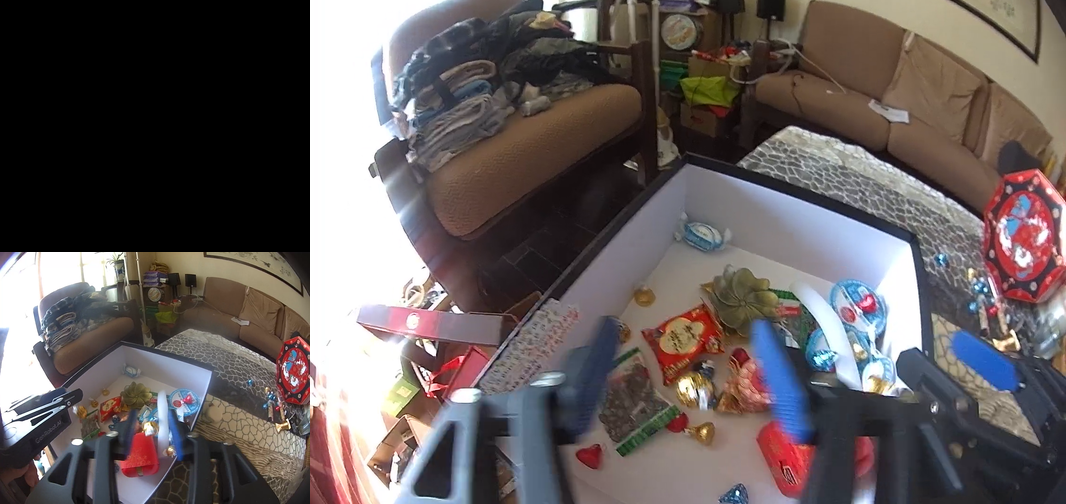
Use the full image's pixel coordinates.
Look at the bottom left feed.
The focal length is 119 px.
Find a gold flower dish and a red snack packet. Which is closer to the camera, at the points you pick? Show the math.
Gold flower dish: pixel (135, 395), depth ≈ 32.4 cm
Red snack packet: pixel (109, 408), depth ≈ 28.0 cm
Depths: 28.0 < 32.4
Closer to the camera: red snack packet
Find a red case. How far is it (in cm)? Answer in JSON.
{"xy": [140, 459], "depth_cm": 15.2}
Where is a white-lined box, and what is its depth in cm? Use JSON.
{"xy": [170, 366], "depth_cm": 31.1}
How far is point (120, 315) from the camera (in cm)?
91.4
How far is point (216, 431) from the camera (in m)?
0.247
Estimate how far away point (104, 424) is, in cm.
27.6
